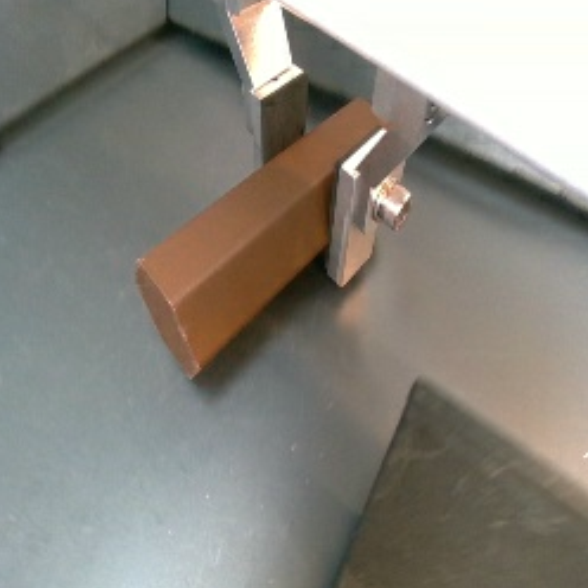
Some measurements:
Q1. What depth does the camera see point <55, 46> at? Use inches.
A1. ~7.6 in

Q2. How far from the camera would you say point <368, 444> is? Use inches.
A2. ~4.6 in

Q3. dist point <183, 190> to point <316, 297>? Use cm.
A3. ~7.5 cm

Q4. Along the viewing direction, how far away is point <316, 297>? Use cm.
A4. ~14.4 cm

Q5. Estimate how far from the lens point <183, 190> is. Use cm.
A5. ~17.0 cm

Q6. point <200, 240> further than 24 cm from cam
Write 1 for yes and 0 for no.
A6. 0

